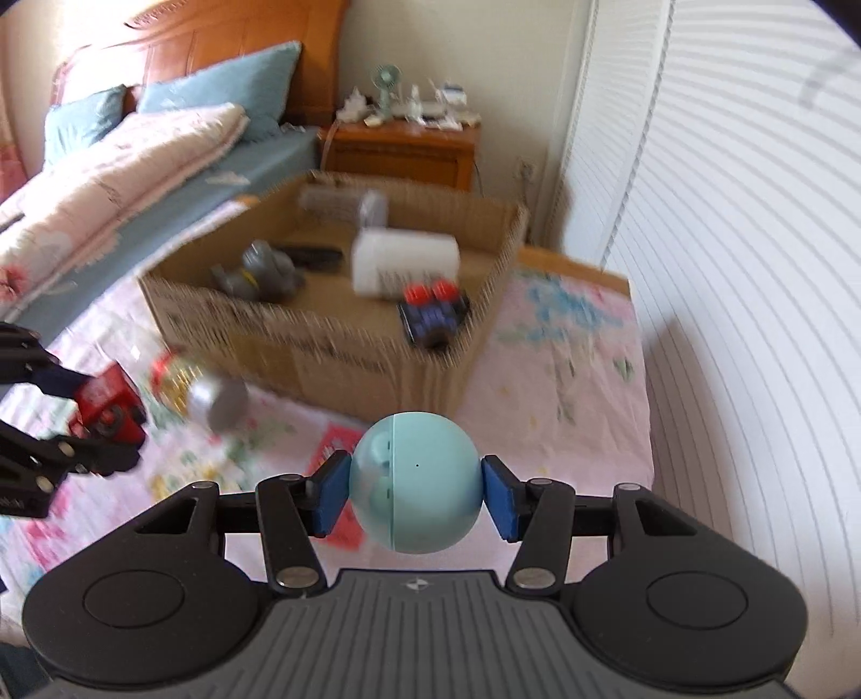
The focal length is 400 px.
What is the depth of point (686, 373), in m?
0.409
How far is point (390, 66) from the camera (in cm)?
103.6
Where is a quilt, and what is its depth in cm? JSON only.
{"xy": [124, 167], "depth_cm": 65.1}
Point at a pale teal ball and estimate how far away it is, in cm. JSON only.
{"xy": [416, 482], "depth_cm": 12.0}
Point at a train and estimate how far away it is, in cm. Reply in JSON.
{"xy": [108, 401], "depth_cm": 16.2}
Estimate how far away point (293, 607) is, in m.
0.049
